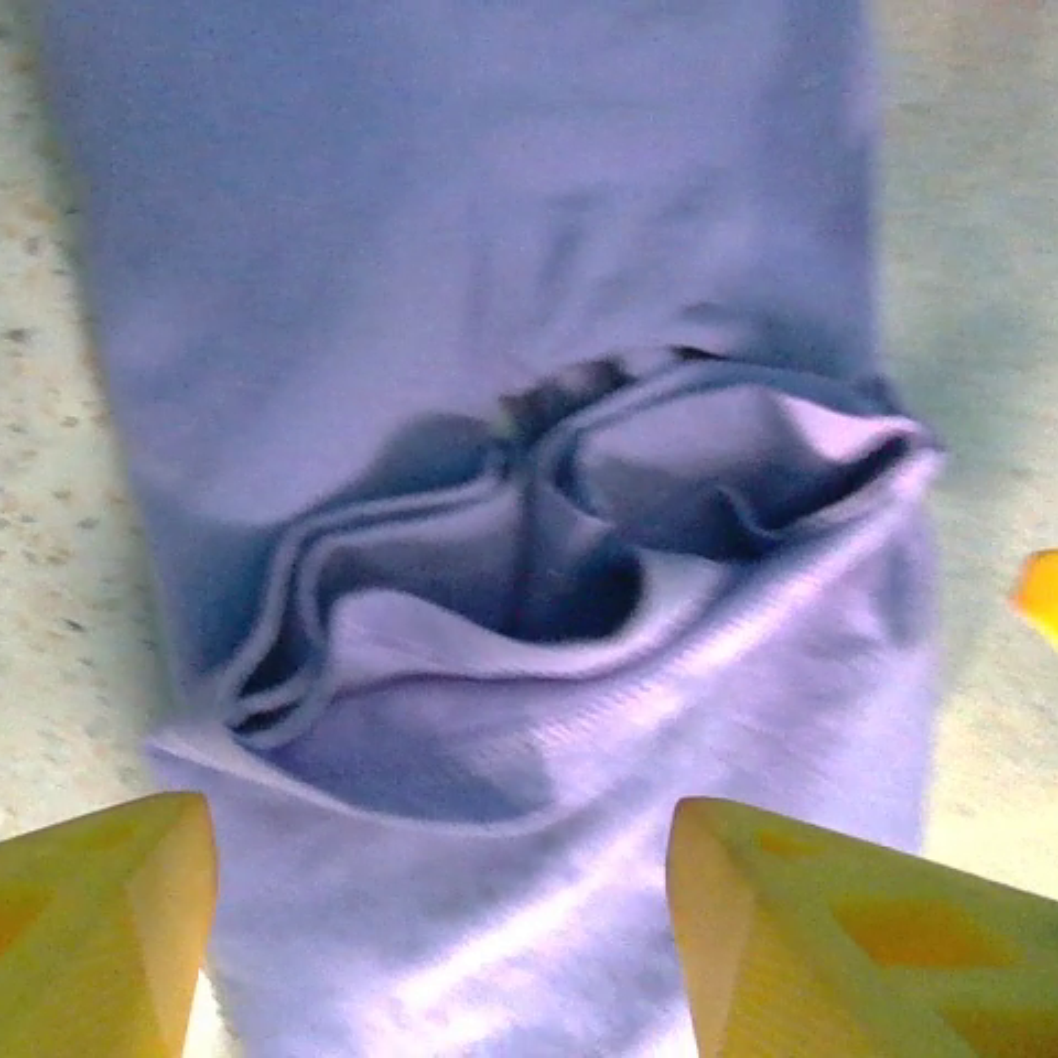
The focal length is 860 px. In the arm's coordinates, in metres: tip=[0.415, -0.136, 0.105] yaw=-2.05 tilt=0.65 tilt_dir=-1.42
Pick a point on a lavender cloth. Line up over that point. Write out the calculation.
Lavender cloth: pixel (468, 644)
Going straight down, the gripper lands at: (241, 687)
Error right in the picture ≈ 0.042 m
Error up in the picture ≈ 0.005 m
Picture right, in the arm's axes = (cos(yaw), sin(yaw)) = (cos(-2.05), sin(-2.05)) = (-0.461, -0.887)
Picture up, in the arm's axes = (-sin(yaw), cos(yaw)) = (0.887, -0.461)
Move = error right × picture right + error up × picture up = 0.042 × (-0.461, -0.887) + 0.005 × (0.887, -0.461) = (-0.015, -0.040) m
New position = tip + move = (0.415, -0.136) + (-0.015, -0.040) = (0.400, -0.176) m
Distance to move = √((-0.015)² + (-0.040)²) = 0.043 m
Already lined up (within 0.02 m)? 0.043 ≥ 0.02, so no
